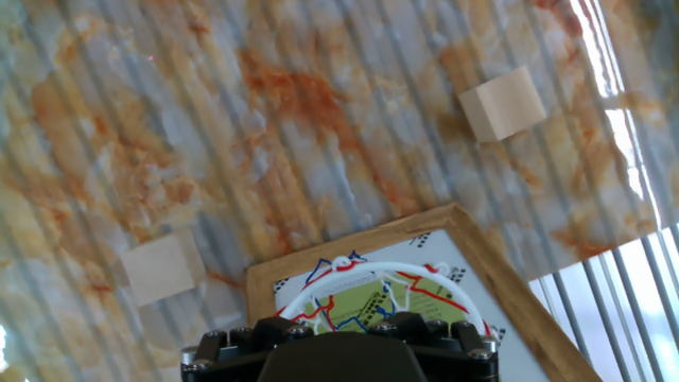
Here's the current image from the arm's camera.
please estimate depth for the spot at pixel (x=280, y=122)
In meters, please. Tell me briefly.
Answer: Around 0.545 m.
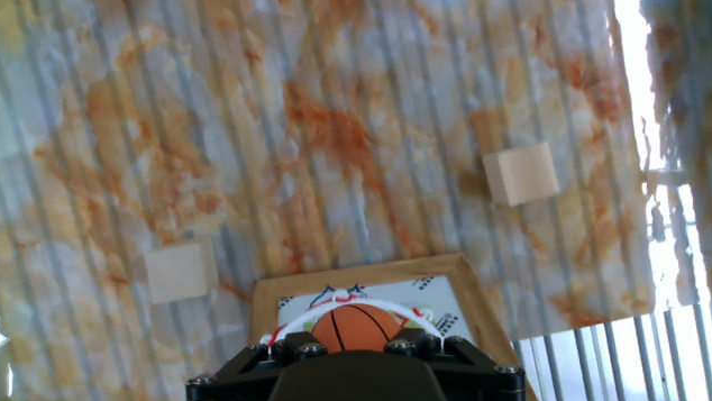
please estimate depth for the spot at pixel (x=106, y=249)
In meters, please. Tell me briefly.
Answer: Around 0.610 m.
